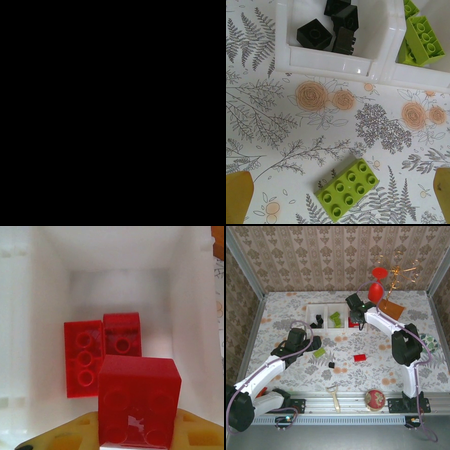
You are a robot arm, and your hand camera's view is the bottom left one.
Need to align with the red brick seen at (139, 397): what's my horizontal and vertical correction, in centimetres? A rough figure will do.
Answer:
right: 0, up: 2
